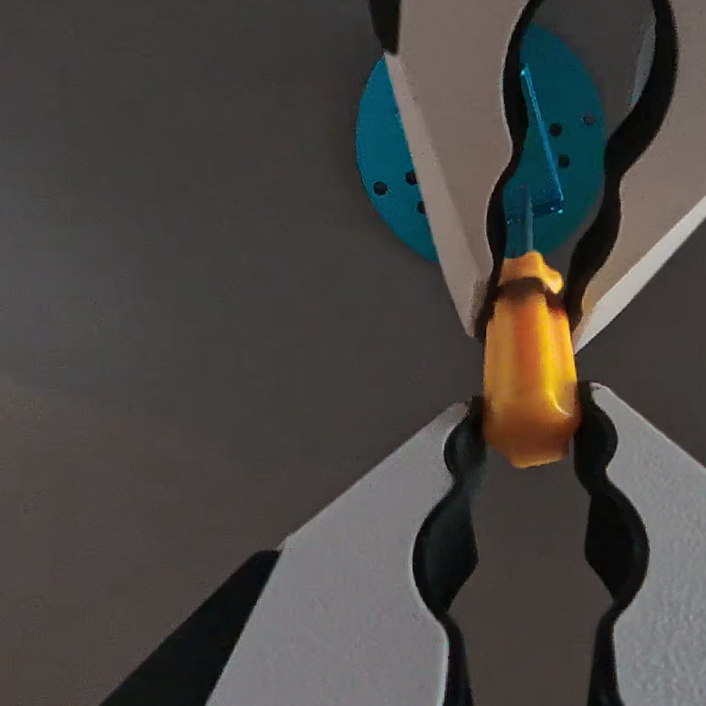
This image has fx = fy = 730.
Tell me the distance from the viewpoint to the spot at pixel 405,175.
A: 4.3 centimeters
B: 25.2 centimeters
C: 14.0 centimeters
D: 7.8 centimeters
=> B
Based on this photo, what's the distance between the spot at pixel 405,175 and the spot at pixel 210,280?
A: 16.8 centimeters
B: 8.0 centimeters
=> B
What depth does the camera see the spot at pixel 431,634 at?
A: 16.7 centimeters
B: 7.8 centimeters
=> B
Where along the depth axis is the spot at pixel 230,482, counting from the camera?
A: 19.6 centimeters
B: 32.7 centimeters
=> B
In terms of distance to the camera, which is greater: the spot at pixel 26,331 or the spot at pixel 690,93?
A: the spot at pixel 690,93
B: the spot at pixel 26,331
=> B
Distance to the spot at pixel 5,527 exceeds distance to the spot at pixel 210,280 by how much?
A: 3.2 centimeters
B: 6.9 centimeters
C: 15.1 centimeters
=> B
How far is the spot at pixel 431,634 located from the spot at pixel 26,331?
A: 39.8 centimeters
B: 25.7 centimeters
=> B
